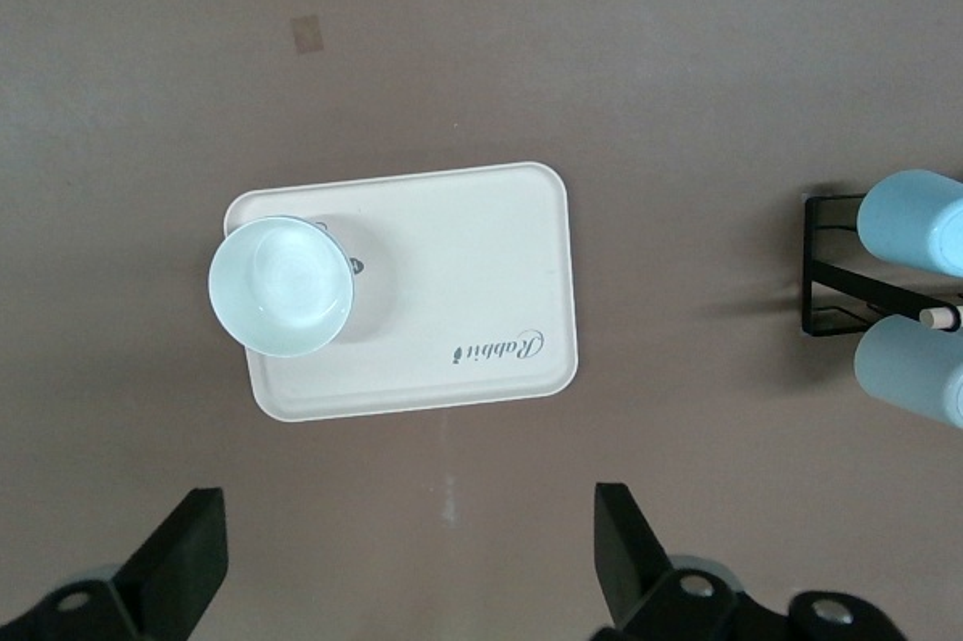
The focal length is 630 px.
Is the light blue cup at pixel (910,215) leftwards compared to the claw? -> no
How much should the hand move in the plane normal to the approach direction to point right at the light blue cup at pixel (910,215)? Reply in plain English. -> Shift 33.4 cm right and 7.1 cm up.
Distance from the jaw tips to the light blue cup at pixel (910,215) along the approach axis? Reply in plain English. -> Around 28.2 cm forward.
